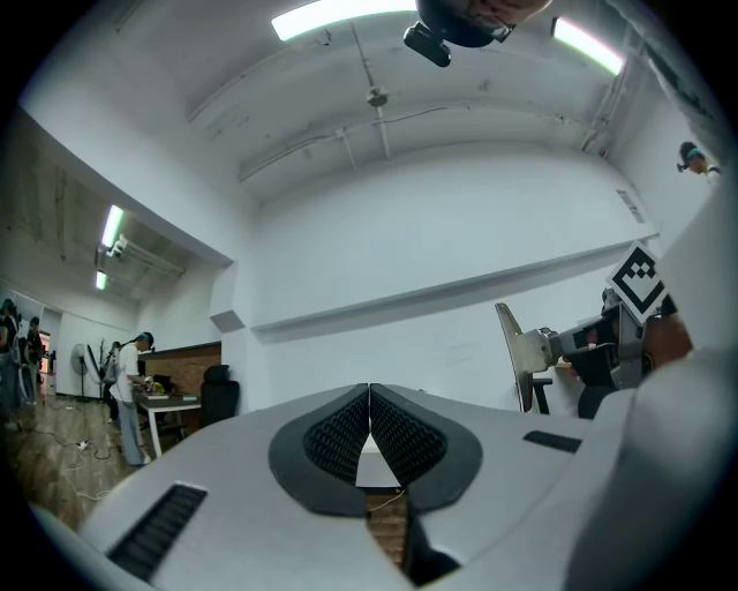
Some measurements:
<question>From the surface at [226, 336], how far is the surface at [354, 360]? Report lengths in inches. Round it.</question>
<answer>54 in</answer>
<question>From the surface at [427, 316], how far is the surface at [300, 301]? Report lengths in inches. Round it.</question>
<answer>40 in</answer>
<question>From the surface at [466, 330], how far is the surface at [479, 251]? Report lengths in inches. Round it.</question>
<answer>23 in</answer>
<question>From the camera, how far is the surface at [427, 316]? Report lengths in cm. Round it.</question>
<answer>125 cm</answer>
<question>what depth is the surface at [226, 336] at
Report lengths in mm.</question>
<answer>1495 mm</answer>
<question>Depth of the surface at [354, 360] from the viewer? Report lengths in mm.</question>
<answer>1293 mm</answer>
